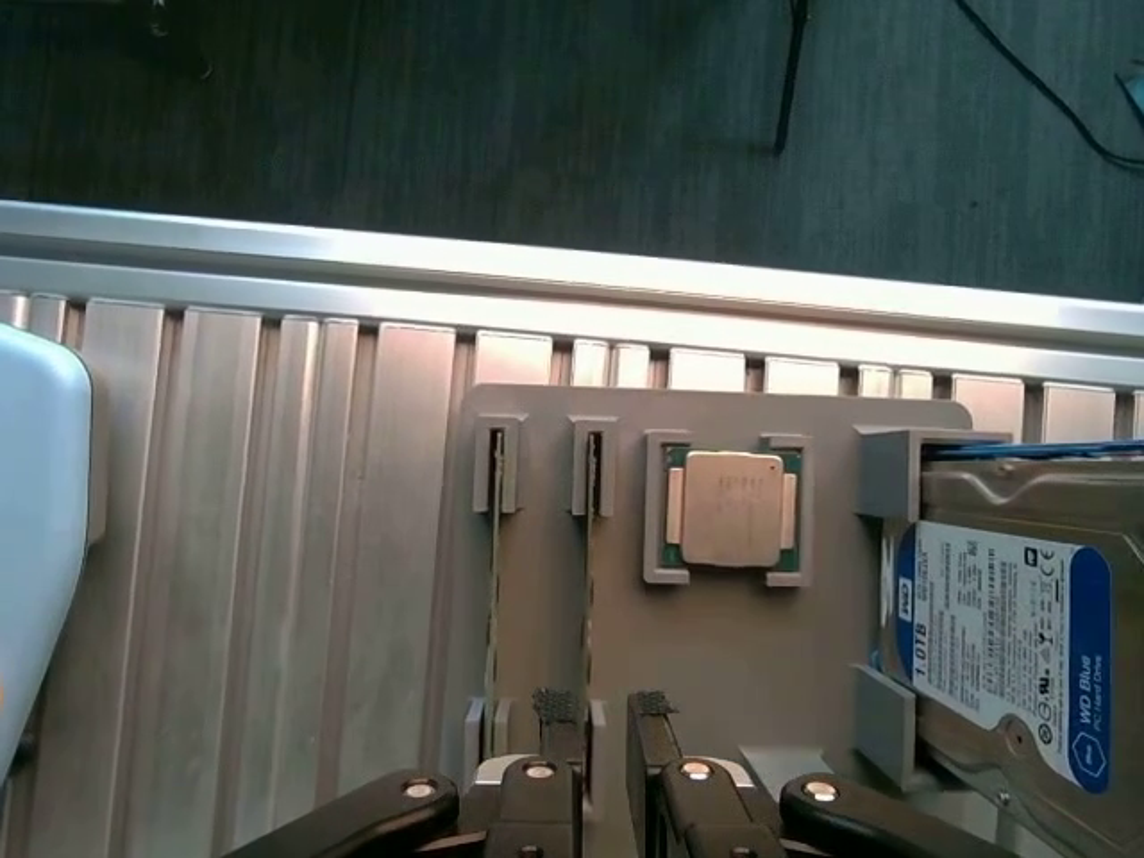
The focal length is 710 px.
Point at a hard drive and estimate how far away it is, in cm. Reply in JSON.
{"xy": [1014, 581], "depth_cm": 19.7}
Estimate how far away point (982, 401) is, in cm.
29.4
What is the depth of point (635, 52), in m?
1.152
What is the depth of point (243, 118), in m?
1.111
